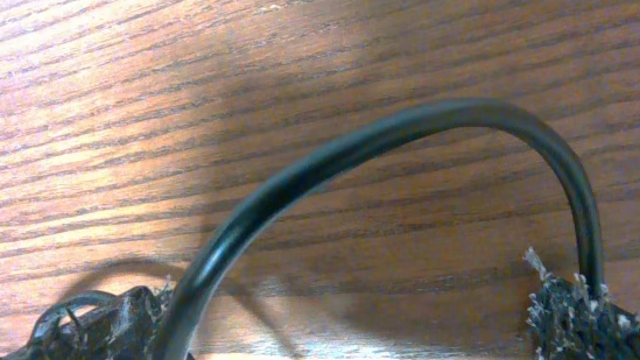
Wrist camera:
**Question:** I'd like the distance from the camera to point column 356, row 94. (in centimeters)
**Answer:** It's roughly 11 cm from the lens.

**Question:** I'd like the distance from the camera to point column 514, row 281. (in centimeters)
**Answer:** It's roughly 10 cm from the lens.

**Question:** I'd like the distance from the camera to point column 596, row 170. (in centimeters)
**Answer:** It's roughly 9 cm from the lens.

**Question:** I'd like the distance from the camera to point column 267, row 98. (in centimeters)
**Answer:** It's roughly 11 cm from the lens.

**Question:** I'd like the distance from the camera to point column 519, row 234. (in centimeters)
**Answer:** It's roughly 10 cm from the lens.

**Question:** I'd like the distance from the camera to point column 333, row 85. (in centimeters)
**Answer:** It's roughly 11 cm from the lens.

